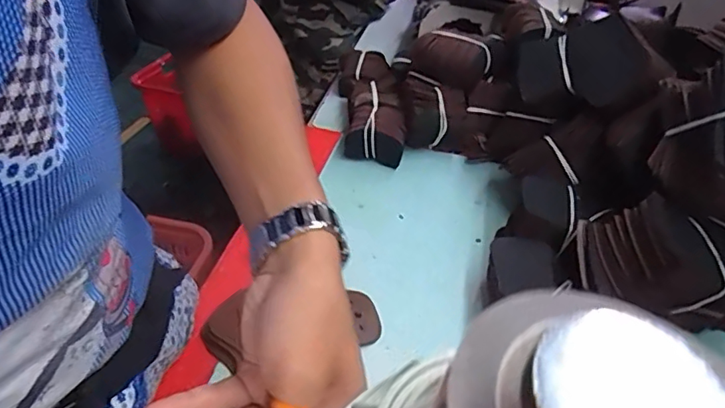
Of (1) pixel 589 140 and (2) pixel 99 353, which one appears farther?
(1) pixel 589 140

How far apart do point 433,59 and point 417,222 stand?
0.863 ft

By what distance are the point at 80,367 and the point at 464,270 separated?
1.324 ft

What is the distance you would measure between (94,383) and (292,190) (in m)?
0.17

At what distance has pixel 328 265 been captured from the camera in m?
0.28

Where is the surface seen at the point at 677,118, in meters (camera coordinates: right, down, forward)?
(0.269, -0.073, 0.454)

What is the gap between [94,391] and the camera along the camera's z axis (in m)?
0.33

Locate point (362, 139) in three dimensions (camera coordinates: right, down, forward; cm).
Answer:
(0.0, -8.7, 72.1)

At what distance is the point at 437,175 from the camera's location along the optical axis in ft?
2.36

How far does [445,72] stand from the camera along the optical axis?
762 millimetres

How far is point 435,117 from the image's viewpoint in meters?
0.73

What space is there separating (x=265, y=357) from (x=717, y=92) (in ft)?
1.30

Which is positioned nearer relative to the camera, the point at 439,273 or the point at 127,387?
the point at 127,387

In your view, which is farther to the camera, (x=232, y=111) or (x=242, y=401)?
(x=232, y=111)

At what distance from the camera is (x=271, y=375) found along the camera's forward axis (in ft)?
0.80

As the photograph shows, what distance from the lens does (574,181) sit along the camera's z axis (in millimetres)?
589

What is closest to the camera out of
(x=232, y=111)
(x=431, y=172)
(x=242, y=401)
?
(x=242, y=401)

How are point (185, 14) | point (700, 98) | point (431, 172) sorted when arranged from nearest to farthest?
point (185, 14), point (700, 98), point (431, 172)

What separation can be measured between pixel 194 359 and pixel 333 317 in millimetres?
281

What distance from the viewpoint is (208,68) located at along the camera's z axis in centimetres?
34.0

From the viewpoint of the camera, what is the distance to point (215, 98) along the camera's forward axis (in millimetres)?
338

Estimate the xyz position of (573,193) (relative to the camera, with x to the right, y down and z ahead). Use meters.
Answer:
(0.226, -0.012, 0.568)

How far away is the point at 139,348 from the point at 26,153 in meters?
0.22
